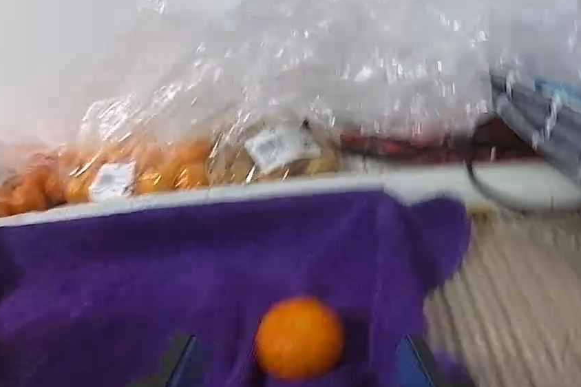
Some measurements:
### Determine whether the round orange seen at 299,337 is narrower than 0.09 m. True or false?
true

